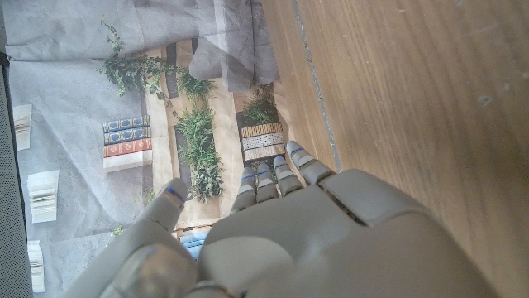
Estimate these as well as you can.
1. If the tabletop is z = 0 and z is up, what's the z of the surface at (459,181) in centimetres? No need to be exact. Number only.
0
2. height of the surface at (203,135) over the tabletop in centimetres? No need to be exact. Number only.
26
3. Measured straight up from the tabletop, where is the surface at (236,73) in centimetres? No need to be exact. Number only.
12
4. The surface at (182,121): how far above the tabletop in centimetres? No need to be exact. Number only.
31
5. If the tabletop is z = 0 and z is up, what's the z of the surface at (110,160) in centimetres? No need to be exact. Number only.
53
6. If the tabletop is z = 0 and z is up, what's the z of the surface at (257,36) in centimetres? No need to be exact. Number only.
4
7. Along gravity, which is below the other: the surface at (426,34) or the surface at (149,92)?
surface at (426,34)
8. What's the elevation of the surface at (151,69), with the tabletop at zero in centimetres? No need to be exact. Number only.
36
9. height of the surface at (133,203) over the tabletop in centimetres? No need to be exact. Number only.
48
